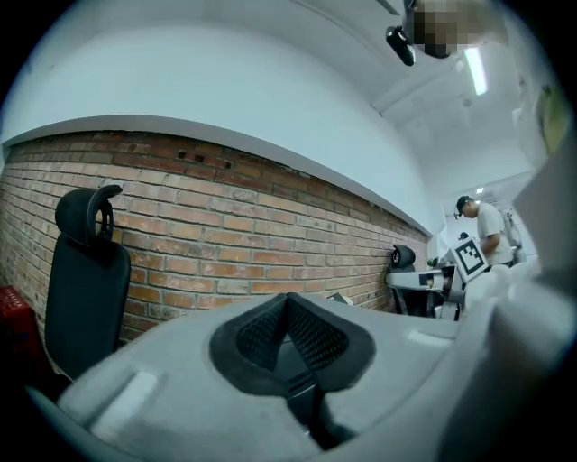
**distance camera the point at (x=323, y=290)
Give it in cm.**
62.3 centimetres

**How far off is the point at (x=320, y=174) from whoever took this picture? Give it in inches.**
24.3 inches

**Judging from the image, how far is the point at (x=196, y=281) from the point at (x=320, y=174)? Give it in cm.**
68.0 centimetres

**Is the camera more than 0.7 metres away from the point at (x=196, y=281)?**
no

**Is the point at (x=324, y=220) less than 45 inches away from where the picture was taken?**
yes

